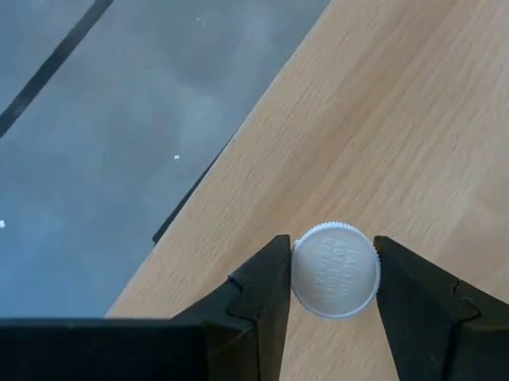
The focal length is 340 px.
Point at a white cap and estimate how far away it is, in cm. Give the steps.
Position in the image: (334, 269)
Edge pixels: (336, 222), (336, 319)
Size in the image = 319 - 222 = 97 px
Physical size ≈ 2.7 cm
Distance from the camera = focal length · physical size / size in the image = 340 · 2.7 / 97 = 9.5 cm
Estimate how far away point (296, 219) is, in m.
0.17
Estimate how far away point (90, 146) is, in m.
1.11
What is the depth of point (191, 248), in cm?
16.8
